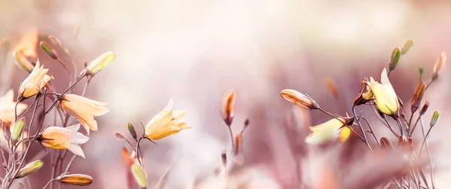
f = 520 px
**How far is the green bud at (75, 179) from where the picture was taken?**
26.2 cm

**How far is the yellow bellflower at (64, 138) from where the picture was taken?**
26.2 cm

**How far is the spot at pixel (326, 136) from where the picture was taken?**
27.8 cm

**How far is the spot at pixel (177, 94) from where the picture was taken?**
29.1 cm

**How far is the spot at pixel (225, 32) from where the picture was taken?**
29.8 cm

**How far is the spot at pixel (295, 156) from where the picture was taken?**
28.5 cm

